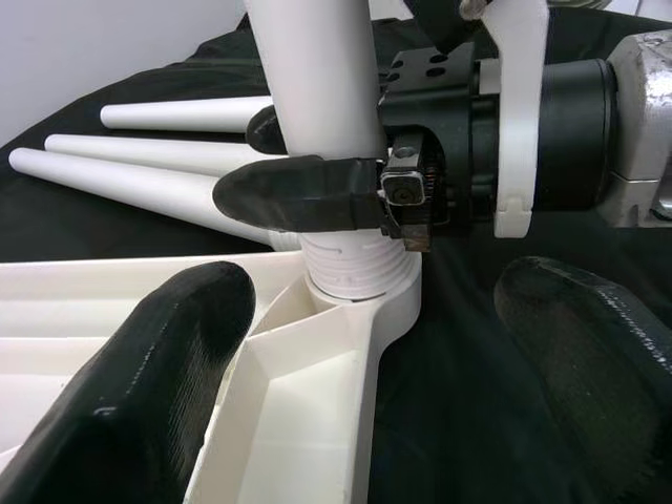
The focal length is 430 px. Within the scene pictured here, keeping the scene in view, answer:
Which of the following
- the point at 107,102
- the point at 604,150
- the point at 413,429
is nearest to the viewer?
the point at 604,150

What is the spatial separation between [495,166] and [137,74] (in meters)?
0.652

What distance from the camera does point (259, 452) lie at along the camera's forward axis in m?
0.198

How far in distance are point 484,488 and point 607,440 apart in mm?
137

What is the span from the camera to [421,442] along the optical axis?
199 millimetres

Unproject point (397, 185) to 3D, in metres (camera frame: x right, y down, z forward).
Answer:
(0.017, -0.020, 0.133)

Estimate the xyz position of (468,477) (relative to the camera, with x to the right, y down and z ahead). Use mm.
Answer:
(55, 99, 185)

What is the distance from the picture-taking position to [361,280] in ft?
0.667

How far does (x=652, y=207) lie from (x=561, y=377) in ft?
0.257

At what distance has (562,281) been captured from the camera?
8.0 cm

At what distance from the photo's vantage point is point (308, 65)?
0.483ft

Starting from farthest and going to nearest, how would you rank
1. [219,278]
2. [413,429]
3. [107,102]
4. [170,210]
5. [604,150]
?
[107,102] > [170,210] > [413,429] > [604,150] > [219,278]

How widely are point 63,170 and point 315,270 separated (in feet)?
1.225

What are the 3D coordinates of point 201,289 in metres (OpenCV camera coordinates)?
(-0.026, 0.007, 0.079)

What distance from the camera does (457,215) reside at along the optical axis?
0.485 ft

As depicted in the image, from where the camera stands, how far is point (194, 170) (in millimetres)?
372

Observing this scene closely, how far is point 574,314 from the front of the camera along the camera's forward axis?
73mm

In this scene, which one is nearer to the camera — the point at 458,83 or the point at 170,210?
the point at 458,83

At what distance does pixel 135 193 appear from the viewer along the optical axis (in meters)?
0.374

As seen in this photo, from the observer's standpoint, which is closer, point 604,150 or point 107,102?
point 604,150

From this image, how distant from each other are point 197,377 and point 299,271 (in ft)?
0.548

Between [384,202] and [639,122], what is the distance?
74 mm

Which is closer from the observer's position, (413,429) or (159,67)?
(413,429)
